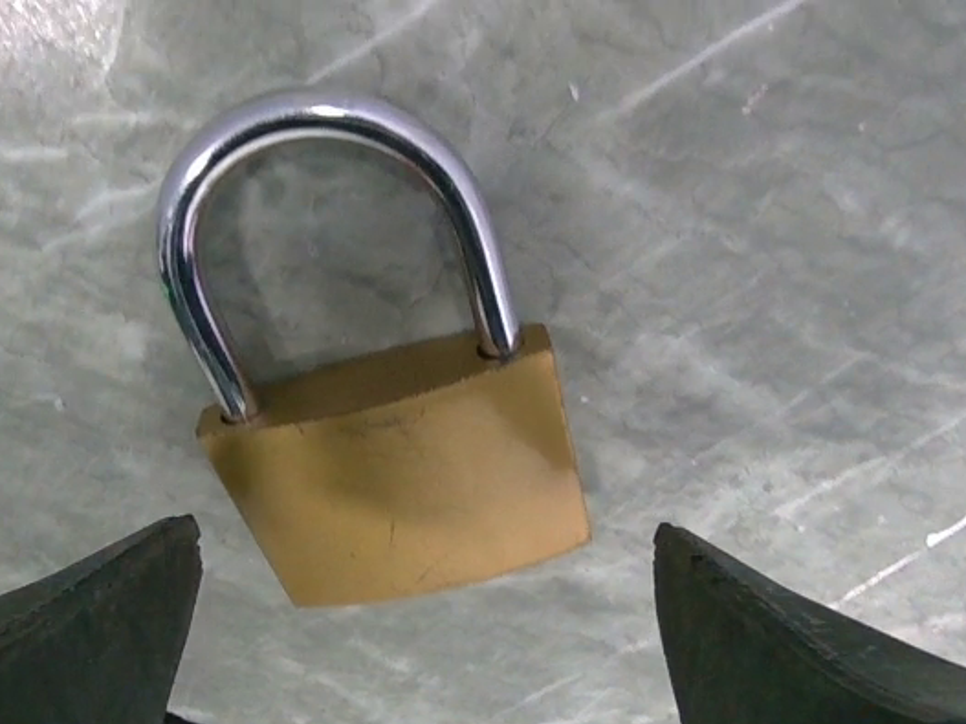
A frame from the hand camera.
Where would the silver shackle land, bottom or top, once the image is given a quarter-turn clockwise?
Top
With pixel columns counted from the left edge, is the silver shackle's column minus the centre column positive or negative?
Negative
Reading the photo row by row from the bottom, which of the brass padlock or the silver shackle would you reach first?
The brass padlock
